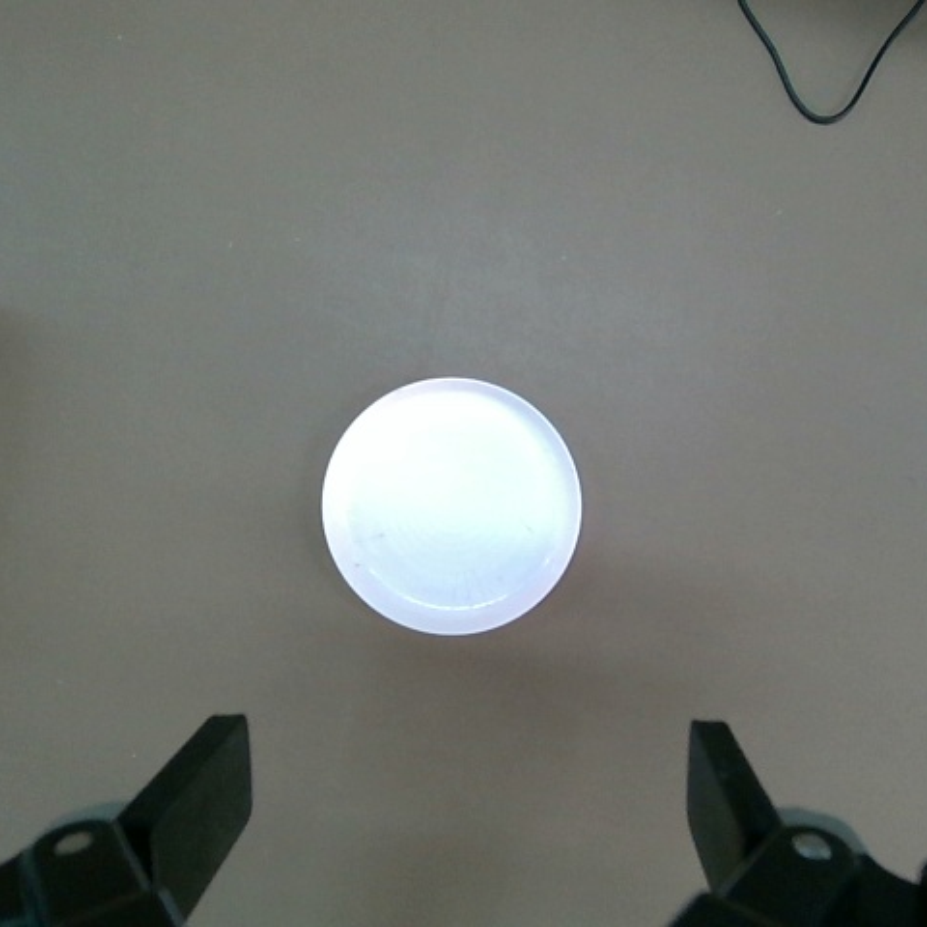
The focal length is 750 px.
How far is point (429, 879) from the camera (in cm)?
57.4
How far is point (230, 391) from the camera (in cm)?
54.7
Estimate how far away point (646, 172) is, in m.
0.540
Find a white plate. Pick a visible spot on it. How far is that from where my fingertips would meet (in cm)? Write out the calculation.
Where the fingertips would meet: pixel (476, 738), depth ≈ 16.4 cm
White plate: pixel (450, 481), depth ≈ 54.8 cm
Ahead = object depth - fingertip depth = 54.8 - 16.4 = 38.4 cm
Right of the fingertips ≈ -4.4 cm
Down from the fingertips ≈ -4.9 cm
Straight-line distance = √(ahead² + right² + down²) = √(38.4² + (-4.4)² + (-4.9)²) = 39.0 cm
